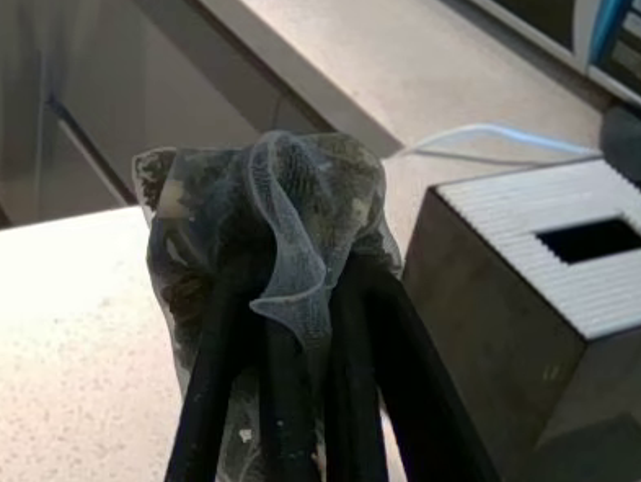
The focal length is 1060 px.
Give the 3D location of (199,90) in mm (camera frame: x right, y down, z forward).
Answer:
(-133, -164, 1190)

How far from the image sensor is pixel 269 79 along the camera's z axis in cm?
105.3

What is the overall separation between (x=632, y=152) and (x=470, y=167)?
132 millimetres

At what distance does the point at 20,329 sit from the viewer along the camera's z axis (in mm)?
639

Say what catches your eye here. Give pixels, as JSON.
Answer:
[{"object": "tea bag", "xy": [256, 213]}]

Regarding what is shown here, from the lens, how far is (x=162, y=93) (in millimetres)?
1258

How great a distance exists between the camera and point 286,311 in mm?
125

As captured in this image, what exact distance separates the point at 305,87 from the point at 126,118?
1.471 feet

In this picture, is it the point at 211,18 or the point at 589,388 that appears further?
the point at 211,18

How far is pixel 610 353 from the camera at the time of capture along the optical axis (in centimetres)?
51.5

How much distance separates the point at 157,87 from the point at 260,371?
118.0 centimetres

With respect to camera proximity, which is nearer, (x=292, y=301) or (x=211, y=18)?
(x=292, y=301)

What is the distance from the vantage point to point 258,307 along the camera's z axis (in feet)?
0.409

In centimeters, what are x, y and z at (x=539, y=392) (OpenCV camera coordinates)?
(10.6, 7.4, 52.5)

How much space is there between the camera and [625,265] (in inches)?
21.74

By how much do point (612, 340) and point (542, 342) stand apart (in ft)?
0.103

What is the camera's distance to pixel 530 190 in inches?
23.20
